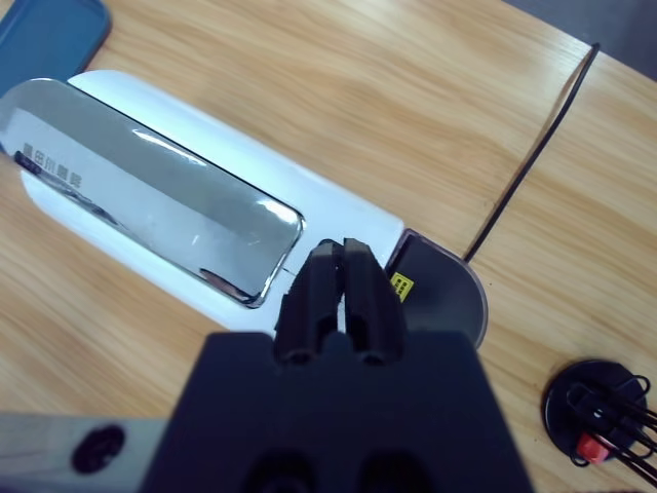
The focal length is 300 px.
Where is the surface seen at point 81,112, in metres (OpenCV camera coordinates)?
(-0.123, -0.071, 0.143)

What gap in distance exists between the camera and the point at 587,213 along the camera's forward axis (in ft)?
1.086

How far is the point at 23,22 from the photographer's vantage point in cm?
40.2

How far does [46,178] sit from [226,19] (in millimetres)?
346

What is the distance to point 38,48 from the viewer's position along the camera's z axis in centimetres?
39.8

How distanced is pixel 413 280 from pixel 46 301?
1.537ft

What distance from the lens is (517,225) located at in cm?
33.8

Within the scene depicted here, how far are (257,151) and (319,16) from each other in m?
0.318

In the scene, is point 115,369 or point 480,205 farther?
point 115,369

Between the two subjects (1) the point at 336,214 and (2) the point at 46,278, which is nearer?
(1) the point at 336,214

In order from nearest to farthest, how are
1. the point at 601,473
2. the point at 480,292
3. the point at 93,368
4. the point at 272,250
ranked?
the point at 272,250 < the point at 480,292 < the point at 601,473 < the point at 93,368

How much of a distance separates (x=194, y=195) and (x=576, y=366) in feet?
1.298

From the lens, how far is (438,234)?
1.132ft

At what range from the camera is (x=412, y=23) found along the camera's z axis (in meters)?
0.356

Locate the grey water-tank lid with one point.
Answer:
[441, 293]

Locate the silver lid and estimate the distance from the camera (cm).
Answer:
(155, 194), 13.8 cm

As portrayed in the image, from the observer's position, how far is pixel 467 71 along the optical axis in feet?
1.142

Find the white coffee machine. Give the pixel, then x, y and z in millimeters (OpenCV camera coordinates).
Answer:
[206,289], at (-62, 13, 145)

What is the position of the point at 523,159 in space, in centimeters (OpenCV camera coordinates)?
(20.7, -11.3, 33.9)

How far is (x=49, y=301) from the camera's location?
38.5 centimetres
